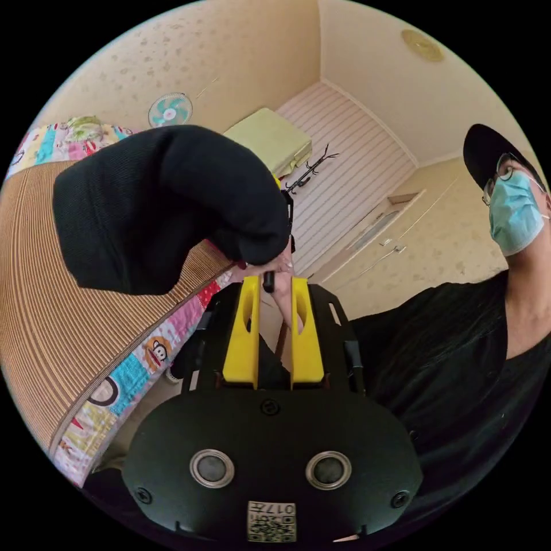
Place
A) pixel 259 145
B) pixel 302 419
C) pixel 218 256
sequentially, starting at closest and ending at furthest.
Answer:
pixel 302 419 < pixel 218 256 < pixel 259 145

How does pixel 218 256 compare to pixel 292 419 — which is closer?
pixel 292 419

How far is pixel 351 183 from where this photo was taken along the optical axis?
7.279ft

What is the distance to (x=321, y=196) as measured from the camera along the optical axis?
7.756ft

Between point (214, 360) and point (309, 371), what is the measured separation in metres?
0.042

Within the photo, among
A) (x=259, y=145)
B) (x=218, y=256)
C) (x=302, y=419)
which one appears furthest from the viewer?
(x=259, y=145)

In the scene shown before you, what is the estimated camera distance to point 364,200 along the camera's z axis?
231.8 centimetres

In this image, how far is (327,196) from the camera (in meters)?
2.347

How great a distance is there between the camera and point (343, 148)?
1964 millimetres

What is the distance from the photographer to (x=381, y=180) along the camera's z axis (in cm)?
212.2

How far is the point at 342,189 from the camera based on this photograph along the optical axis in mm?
2280

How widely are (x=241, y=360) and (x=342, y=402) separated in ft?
0.148

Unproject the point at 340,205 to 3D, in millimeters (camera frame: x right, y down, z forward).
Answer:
(1042, -1236, 2399)

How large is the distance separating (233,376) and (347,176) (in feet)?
9.753

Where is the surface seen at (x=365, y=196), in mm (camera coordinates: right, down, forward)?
(1504, -1421, 2288)

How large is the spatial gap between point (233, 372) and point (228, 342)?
0.016 metres

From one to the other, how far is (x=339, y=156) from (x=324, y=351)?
2990 millimetres

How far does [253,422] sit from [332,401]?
0.028 metres

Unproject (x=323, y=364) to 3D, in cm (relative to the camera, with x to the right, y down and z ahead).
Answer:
(2.1, 3.8, 6.6)

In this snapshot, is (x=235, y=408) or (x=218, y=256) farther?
(x=218, y=256)

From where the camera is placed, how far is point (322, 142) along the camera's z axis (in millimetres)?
1959

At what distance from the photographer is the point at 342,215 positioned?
247.0cm
